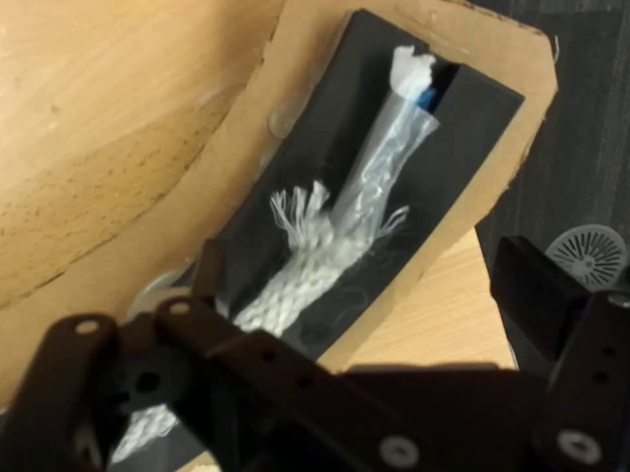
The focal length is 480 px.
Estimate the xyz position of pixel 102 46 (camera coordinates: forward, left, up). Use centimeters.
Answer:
(24.0, 10.9, 9.7)

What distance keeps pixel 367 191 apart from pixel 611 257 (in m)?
1.420

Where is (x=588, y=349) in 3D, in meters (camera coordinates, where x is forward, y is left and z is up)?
(0.094, -0.052, -0.021)

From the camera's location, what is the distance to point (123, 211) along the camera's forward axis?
0.270 metres

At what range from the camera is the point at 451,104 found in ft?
0.601

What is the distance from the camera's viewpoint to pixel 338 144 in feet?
0.630

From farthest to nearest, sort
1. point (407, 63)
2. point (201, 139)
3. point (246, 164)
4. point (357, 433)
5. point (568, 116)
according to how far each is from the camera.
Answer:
point (568, 116) → point (201, 139) → point (246, 164) → point (407, 63) → point (357, 433)

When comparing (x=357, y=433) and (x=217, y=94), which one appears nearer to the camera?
(x=357, y=433)

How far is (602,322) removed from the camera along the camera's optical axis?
0.109 m

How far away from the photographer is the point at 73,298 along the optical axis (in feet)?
0.745

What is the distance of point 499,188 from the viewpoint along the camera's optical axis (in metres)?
0.228

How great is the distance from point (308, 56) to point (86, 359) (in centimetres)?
15.1

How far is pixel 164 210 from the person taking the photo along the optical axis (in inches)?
8.49

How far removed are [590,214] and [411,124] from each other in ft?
4.380

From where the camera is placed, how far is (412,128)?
17.3 cm

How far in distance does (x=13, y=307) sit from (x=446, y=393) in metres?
0.219

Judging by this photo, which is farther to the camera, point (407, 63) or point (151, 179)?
point (151, 179)

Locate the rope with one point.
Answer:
(293, 281)
